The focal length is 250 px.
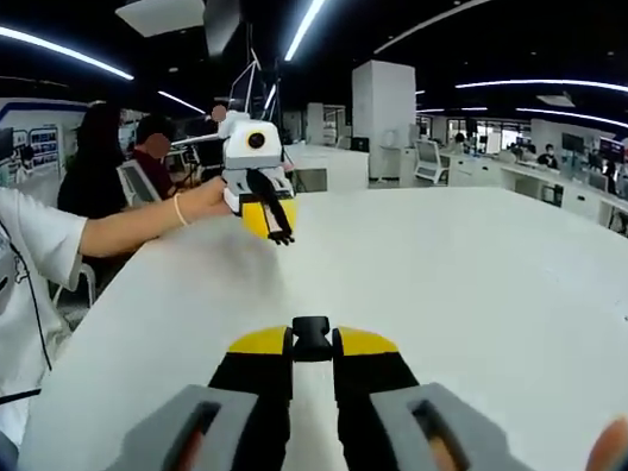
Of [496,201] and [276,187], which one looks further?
[496,201]

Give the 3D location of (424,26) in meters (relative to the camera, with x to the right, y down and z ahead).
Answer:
(1.627, -3.027, 2.425)

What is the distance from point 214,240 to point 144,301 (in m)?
0.174

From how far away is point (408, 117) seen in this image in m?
4.354

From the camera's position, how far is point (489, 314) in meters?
0.195

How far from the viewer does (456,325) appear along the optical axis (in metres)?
0.191

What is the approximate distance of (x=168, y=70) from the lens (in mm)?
3715

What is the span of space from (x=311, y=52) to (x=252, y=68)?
170.47 inches

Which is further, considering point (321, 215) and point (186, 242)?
point (321, 215)

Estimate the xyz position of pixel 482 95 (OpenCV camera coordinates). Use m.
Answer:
(3.941, -3.190, 4.157)

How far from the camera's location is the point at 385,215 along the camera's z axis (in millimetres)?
491

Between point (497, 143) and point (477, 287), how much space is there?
19.174 ft

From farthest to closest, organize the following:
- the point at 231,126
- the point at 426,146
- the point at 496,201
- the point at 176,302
the point at 426,146 → the point at 496,201 → the point at 231,126 → the point at 176,302

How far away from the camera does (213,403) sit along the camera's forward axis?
54mm

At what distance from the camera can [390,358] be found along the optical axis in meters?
0.082

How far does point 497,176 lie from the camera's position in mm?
2049

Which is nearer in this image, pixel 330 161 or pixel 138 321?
pixel 138 321

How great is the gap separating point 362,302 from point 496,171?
270.3cm

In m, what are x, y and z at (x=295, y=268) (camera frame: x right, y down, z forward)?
(-0.022, 0.040, 0.303)

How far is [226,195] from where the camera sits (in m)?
0.292

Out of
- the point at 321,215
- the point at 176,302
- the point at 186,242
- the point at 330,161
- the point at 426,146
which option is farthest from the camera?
the point at 426,146

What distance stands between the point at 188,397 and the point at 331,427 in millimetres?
103

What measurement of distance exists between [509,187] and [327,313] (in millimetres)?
2770
